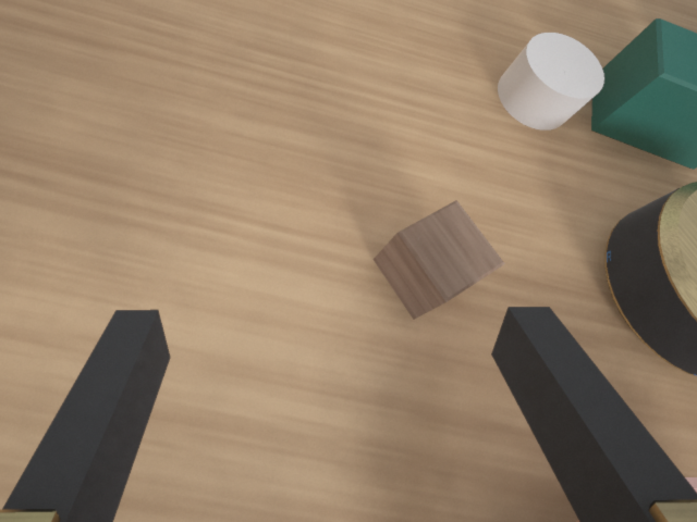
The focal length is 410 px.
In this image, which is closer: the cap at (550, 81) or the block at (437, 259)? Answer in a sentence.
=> Weighing the cap at (550, 81) against the block at (437, 259) for camera distance, the nearer is the block.
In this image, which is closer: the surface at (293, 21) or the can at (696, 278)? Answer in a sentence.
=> Weighing the surface at (293, 21) against the can at (696, 278) for camera distance, the nearer is the can at (696, 278).
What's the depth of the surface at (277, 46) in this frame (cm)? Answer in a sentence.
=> In camera coordinates, the surface at (277, 46) has a depth of 20.8 centimeters.
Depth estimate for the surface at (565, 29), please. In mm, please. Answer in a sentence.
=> The surface at (565, 29) is at a depth of 272 millimeters.
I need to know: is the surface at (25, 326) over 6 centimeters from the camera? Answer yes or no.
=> Yes.
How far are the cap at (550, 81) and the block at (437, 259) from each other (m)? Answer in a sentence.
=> The straight-line distance between the cap at (550, 81) and the block at (437, 259) is 0.125 meters.
